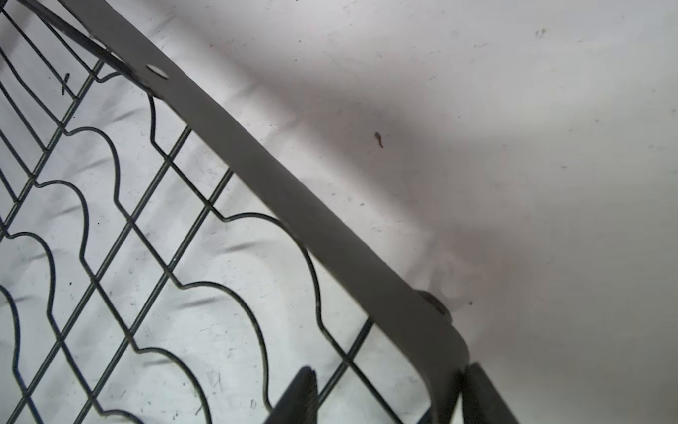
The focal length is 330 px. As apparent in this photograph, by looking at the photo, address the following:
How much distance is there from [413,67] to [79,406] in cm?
25.4

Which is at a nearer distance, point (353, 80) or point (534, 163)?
point (534, 163)

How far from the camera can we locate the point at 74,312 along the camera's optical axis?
0.230 metres

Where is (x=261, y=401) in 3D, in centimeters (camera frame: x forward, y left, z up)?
(16.9, 3.5, -8.3)

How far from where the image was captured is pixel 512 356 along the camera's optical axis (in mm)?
121

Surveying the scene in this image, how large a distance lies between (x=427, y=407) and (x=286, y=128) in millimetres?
137

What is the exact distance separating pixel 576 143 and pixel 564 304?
5.7 centimetres

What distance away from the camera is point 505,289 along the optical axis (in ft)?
0.405

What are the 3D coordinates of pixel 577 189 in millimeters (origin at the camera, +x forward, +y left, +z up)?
(114, -90, 8)

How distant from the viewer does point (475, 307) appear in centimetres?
12.8

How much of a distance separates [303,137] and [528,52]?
0.110m

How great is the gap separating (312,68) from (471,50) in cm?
8.1

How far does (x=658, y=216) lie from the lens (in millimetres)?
102

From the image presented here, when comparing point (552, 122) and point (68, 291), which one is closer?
point (552, 122)

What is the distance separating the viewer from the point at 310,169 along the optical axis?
169 millimetres

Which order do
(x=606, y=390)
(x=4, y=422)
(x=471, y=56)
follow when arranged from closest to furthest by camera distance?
1. (x=606, y=390)
2. (x=471, y=56)
3. (x=4, y=422)

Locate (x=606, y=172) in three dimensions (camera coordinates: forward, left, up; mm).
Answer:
(110, -99, 13)

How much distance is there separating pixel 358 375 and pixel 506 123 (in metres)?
0.119

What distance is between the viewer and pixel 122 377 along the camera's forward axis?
208 millimetres

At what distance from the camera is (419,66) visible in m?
0.148

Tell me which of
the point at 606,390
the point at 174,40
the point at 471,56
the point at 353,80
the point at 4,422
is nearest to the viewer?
the point at 606,390

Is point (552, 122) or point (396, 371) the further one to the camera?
point (396, 371)

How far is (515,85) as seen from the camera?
12.8 cm
